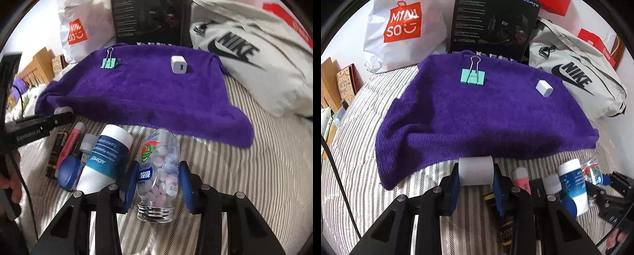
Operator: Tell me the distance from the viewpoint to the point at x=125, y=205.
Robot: 2.6 inches
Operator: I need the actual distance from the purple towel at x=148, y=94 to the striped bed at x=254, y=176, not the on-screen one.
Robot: 7.6 inches
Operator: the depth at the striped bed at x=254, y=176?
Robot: 4.3 inches
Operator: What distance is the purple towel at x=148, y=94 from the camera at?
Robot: 7.1 inches
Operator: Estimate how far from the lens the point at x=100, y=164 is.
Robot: 3.7 inches
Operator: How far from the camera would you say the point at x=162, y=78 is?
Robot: 7.9 inches
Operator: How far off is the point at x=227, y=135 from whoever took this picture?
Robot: 4.8 inches
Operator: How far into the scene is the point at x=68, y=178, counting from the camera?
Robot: 3.4 inches
